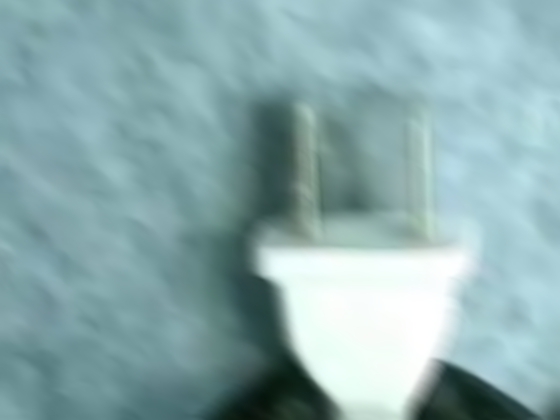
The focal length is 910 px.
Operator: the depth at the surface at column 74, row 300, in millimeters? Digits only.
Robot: 109
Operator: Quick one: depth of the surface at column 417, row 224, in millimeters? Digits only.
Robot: 96
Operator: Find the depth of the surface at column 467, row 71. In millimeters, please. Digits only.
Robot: 92
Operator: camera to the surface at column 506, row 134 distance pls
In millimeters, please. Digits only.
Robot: 94
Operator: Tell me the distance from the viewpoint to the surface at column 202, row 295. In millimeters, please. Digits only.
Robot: 107
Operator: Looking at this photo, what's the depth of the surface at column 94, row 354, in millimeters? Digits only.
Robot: 112
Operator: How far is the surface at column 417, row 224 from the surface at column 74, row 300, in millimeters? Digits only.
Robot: 41
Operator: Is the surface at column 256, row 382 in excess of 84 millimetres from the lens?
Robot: Yep
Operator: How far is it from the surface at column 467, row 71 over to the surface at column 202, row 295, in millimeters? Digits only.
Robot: 40
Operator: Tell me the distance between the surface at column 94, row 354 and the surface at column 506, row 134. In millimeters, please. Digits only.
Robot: 55
